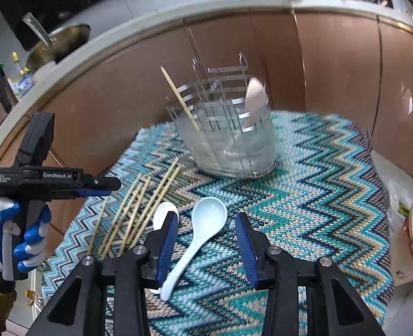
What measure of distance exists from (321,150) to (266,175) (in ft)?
0.364

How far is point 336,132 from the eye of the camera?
0.265 metres

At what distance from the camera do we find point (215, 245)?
206 millimetres

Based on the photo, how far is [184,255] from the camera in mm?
198

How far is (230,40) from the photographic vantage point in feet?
1.698

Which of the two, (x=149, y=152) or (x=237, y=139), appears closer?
(x=237, y=139)

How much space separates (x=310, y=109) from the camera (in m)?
0.885

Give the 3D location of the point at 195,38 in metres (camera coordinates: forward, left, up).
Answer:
(0.462, 0.036, 0.421)

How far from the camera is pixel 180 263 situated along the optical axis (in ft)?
0.626

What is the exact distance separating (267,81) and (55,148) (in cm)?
86.8

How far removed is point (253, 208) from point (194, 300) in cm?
14.0

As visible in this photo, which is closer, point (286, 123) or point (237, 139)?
point (237, 139)

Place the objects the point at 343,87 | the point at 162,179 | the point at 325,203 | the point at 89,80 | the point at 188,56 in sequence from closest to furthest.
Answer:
the point at 325,203 → the point at 162,179 → the point at 89,80 → the point at 188,56 → the point at 343,87

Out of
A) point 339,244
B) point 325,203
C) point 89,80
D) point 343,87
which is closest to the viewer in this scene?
point 339,244

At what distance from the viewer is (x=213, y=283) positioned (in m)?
0.170

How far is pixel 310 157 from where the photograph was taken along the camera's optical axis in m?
0.251

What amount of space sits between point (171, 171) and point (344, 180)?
0.991 ft

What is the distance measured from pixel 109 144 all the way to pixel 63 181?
0.403 metres

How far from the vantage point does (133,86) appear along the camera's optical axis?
1.496 feet

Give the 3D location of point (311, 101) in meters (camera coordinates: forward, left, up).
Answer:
(0.843, -0.609, 0.393)

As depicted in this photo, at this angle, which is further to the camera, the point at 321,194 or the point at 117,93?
the point at 117,93

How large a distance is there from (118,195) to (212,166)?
0.219 m

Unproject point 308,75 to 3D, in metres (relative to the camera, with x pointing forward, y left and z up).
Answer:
(0.750, -0.554, 0.508)
